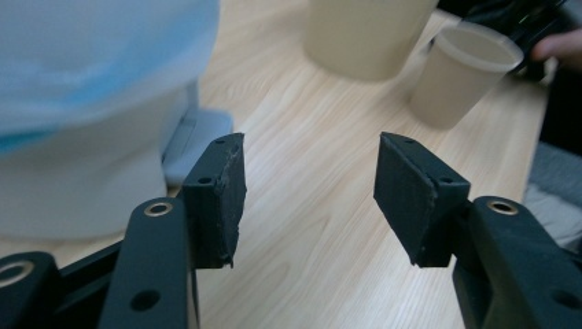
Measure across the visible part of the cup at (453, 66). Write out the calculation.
Physical size: about 6.5 cm
Endpoints: (433, 45), (481, 96)
Size in the image = sqrt((481 - 433)^2 + (96 - 45)^2) = 70 px
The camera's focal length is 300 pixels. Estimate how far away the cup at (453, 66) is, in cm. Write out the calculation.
Depth = focal length * physical size / size in the image = 300 * 6.5 / 70 = 27.9 cm
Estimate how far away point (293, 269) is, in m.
0.20
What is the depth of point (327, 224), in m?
0.23
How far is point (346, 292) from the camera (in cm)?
19.4
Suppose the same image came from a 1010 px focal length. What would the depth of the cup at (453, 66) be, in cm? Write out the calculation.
Depth = focal length * physical size / size in the image = 1010 * 6.5 / 70 = 93.8 cm
